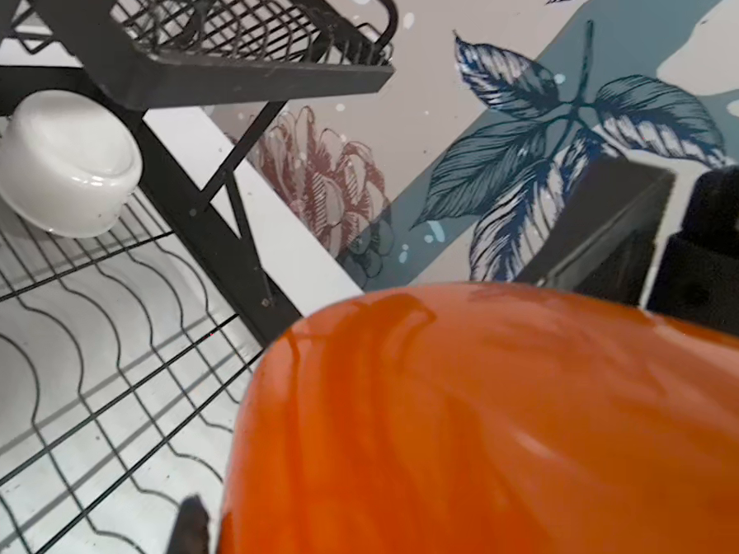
Looking through the camera, the spot at pixel (550, 268) is about 15.6 cm away.
The spot at pixel (148, 86) lies at roughly 14.6 cm from the camera.
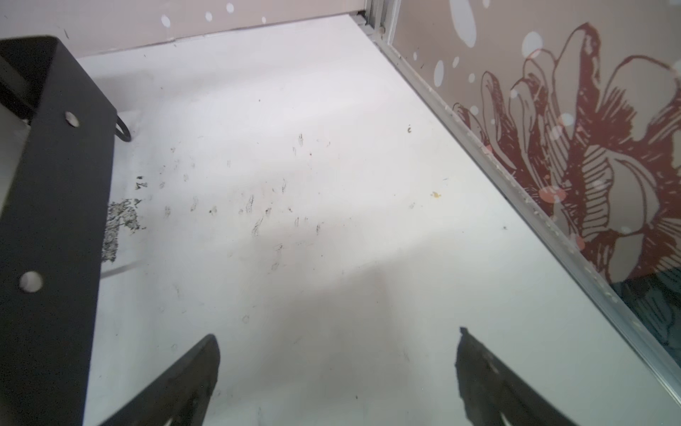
Looking through the camera, the spot at pixel (469, 168) is about 21.2 cm away.
The spot at pixel (606, 223) lies at roughly 20.4 cm from the camera.
